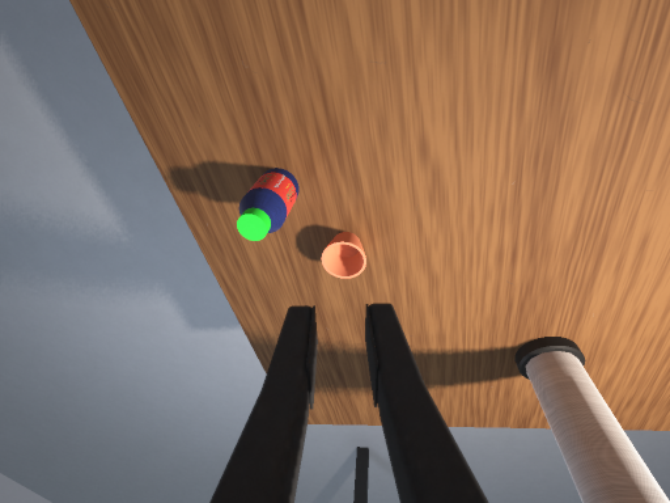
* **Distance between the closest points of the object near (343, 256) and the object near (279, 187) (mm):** 61 mm
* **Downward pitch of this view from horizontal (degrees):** 55 deg
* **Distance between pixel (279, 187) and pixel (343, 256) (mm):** 134 mm
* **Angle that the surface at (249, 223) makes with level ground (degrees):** 0 deg
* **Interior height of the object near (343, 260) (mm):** 31 mm
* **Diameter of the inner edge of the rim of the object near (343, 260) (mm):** 49 mm
